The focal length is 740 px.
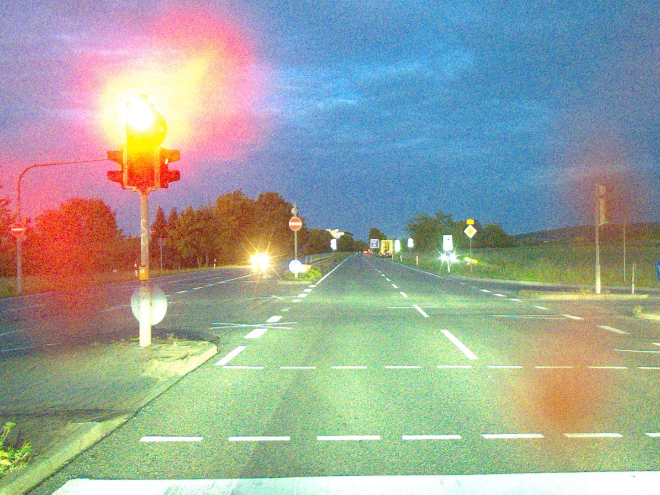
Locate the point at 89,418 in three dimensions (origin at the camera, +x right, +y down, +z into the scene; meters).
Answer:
(-2.06, 1.39, 6.42)

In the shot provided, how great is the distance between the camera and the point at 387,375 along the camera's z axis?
9.20 meters

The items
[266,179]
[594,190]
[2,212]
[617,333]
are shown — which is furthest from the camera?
[2,212]

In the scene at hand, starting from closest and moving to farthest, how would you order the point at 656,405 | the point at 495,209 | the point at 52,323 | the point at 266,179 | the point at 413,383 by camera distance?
the point at 656,405
the point at 413,383
the point at 52,323
the point at 266,179
the point at 495,209

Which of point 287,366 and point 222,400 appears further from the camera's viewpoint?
point 287,366

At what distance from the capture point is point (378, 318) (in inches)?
667

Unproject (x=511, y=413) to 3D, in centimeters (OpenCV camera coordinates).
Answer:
(176, 153, 703)

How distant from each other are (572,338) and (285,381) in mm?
6741

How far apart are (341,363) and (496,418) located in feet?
11.9

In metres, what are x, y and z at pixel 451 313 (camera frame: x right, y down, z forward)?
(3.08, 1.60, 18.57)

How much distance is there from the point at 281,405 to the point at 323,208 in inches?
1088

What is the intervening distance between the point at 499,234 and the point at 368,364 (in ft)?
120

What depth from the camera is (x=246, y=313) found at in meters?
18.4

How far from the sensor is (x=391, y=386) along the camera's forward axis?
27.4ft

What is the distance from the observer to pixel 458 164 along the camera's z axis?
150 feet

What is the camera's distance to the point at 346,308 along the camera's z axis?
1998 cm

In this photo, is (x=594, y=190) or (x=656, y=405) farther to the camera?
(x=594, y=190)

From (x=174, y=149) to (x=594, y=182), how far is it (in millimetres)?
18758

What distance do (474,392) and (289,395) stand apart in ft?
6.62

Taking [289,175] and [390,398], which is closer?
[390,398]

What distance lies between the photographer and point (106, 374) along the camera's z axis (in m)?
8.96

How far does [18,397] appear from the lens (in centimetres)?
787

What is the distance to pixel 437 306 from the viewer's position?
68.7 ft
